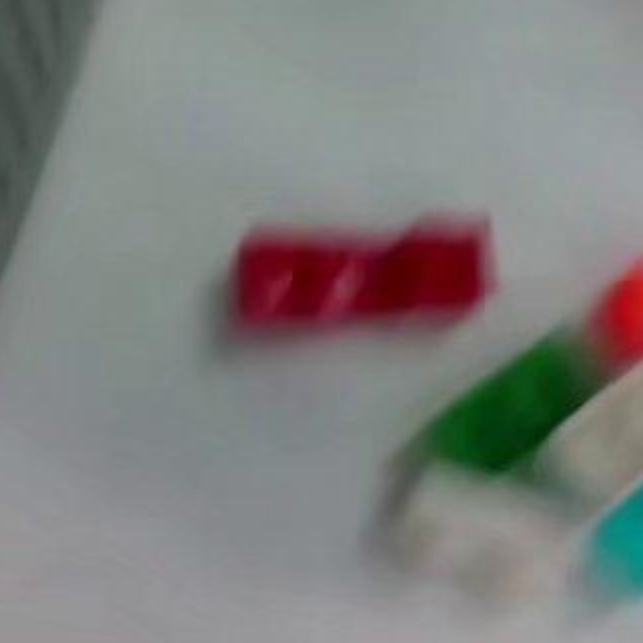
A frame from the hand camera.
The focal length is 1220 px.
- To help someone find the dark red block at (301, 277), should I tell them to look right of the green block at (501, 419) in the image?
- no
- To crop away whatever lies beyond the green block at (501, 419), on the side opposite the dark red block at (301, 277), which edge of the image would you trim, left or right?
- right
